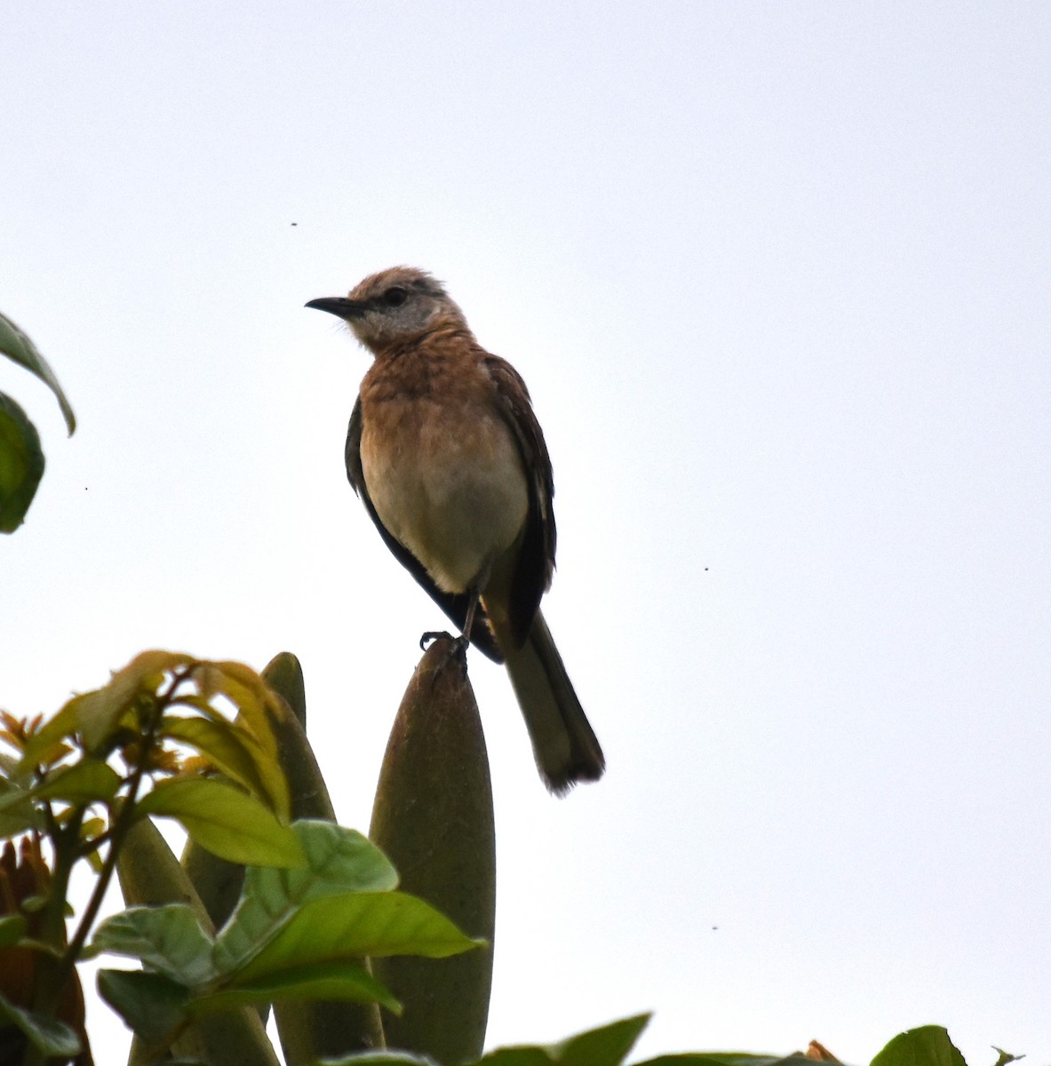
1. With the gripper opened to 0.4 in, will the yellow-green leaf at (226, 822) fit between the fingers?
No
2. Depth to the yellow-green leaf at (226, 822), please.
34.3 in
